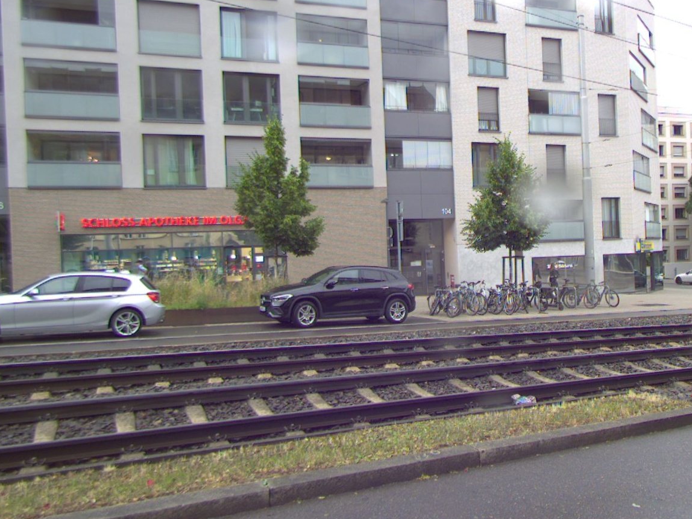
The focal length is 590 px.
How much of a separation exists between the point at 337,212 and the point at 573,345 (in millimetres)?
19749

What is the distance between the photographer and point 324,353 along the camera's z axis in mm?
10257

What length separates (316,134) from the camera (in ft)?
96.0

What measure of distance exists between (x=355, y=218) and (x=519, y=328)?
1808 cm

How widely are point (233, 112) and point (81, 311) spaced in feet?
54.0

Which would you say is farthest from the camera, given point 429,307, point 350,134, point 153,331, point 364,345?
point 350,134

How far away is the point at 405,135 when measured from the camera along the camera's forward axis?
99.5ft

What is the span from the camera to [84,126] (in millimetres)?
27408

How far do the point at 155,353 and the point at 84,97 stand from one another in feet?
68.9

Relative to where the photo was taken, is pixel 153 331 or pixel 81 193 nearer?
pixel 153 331

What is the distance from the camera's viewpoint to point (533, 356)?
28.1ft

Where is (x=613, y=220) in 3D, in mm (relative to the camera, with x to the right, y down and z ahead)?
(15555, -2185, 32576)

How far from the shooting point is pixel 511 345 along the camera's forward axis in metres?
10.3

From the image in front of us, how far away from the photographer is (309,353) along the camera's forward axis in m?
10.2

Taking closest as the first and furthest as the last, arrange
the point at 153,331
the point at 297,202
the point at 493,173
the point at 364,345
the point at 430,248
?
the point at 364,345
the point at 153,331
the point at 297,202
the point at 493,173
the point at 430,248

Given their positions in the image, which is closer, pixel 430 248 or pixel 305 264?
pixel 305 264

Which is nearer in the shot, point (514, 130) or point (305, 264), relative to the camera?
point (305, 264)

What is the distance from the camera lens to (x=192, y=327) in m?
15.3

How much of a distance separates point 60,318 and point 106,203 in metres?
14.7

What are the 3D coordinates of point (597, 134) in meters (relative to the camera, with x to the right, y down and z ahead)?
(14.29, -6.84, 32.03)

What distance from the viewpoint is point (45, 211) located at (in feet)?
89.2

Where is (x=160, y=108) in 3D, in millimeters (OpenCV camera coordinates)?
(-8143, -6540, 28298)

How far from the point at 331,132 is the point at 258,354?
67.5 ft
